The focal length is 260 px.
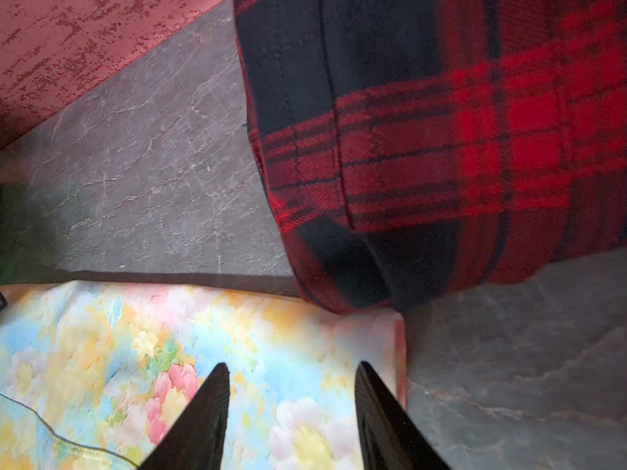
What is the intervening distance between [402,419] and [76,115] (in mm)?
424

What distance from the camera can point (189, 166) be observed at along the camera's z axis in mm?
206

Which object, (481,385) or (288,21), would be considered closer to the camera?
(288,21)

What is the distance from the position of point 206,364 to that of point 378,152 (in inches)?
6.11

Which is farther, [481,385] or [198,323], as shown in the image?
[198,323]

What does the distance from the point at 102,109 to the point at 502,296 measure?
1.259 feet

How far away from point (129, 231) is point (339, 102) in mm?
224

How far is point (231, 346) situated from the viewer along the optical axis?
0.506 feet

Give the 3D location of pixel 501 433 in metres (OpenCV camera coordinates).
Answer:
(0.074, 0.074, 0.115)

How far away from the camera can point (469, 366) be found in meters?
0.123

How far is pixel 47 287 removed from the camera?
0.745ft

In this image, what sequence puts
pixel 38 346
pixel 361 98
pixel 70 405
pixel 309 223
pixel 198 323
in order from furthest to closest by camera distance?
1. pixel 38 346
2. pixel 70 405
3. pixel 198 323
4. pixel 309 223
5. pixel 361 98

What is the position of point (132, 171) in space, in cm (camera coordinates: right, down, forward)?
(-17.1, -5.6, 23.1)

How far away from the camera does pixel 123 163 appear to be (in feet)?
0.784

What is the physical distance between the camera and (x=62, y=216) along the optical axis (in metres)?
0.263

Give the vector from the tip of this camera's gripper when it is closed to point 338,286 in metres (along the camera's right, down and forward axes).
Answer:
(0.020, -0.028, 0.017)

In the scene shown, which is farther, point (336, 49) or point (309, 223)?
point (309, 223)

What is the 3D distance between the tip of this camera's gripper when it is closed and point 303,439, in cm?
6.4

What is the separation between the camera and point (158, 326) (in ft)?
0.580

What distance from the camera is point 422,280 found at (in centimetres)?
9.0

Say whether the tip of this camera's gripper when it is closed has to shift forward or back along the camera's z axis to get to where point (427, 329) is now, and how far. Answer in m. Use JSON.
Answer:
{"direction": "forward", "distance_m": 0.035}

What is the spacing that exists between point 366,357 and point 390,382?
0.013 metres

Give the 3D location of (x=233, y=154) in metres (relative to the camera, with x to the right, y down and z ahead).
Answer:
(-0.060, -0.056, 0.190)

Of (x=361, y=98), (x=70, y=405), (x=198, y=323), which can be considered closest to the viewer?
(x=361, y=98)

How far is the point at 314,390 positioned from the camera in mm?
135

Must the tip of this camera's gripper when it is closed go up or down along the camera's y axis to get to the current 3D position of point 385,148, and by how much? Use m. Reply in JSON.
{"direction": "up", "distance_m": 0.071}

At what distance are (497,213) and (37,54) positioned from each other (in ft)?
1.494
